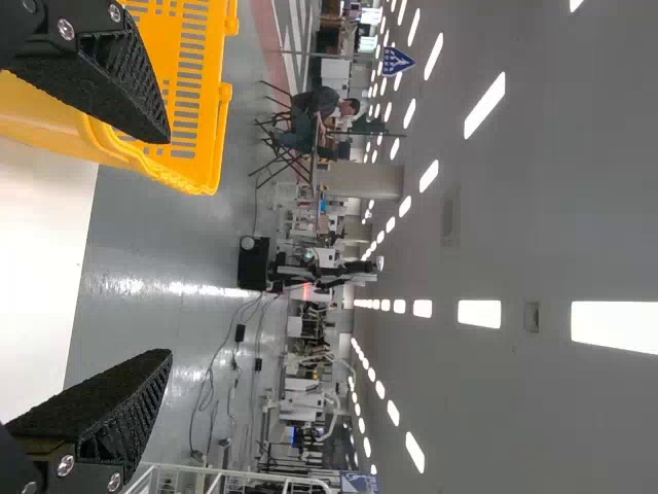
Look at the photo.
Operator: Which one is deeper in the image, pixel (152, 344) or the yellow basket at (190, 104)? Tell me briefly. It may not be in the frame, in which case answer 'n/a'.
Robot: Probably pixel (152, 344).
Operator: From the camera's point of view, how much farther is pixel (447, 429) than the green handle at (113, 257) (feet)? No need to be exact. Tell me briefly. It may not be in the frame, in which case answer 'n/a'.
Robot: n/a
